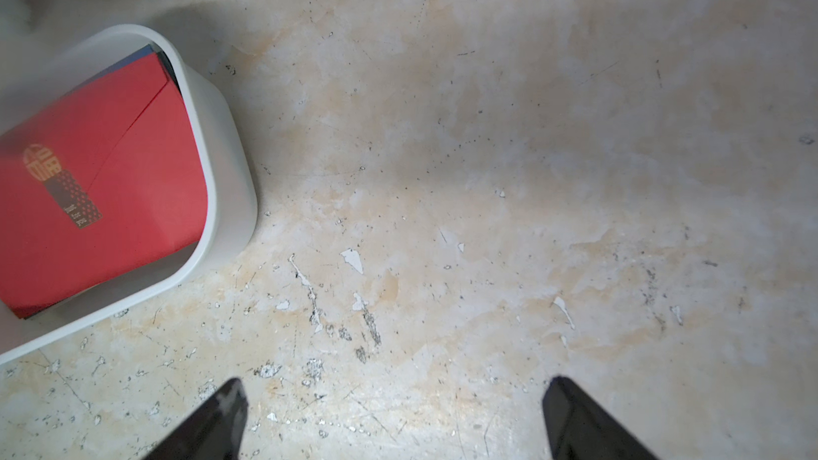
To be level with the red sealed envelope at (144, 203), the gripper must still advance 13.7 centimetres.
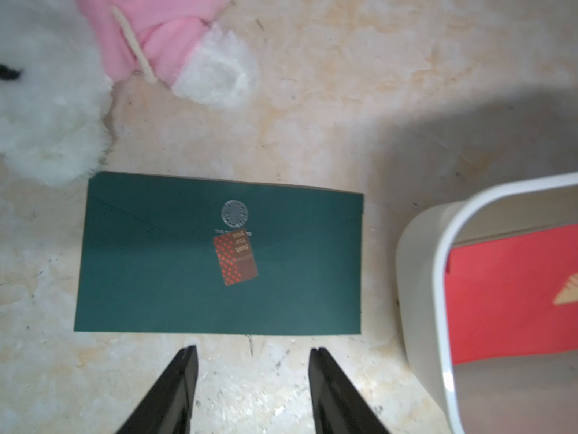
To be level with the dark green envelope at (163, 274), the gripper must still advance 8.8 centimetres.
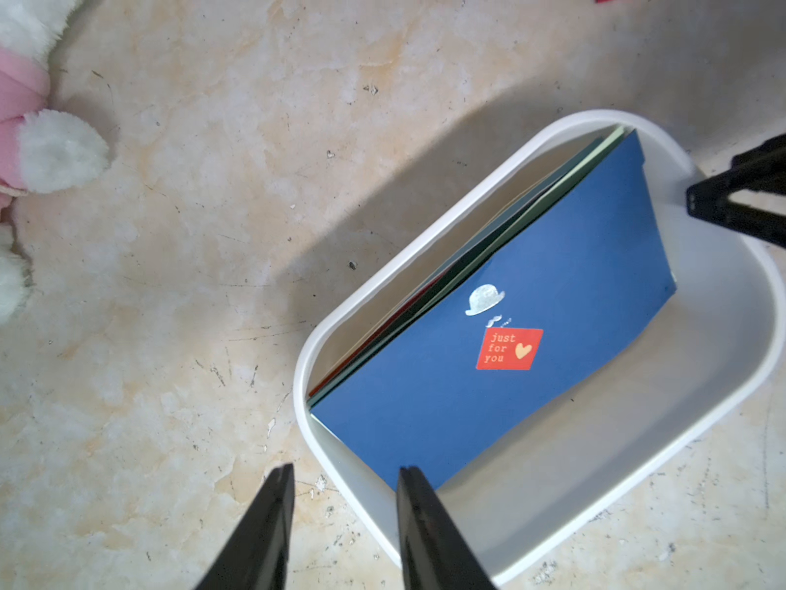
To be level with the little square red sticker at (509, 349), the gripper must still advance 10.4 centimetres.
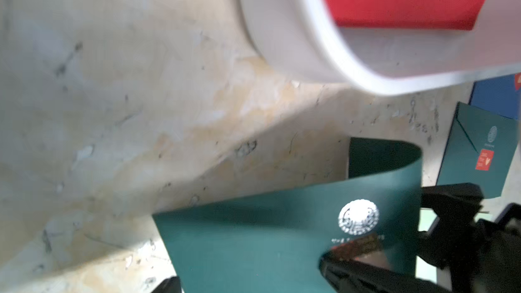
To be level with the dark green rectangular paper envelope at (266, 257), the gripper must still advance 2.7 centimetres.
